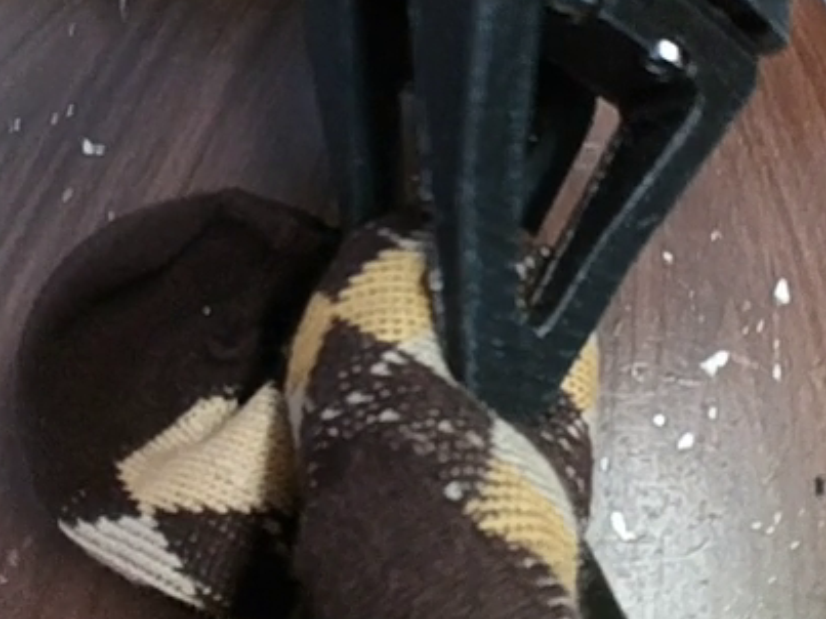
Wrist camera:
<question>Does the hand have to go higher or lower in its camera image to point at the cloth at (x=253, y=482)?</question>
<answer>Up</answer>
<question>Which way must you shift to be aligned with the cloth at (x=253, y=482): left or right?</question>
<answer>Left</answer>
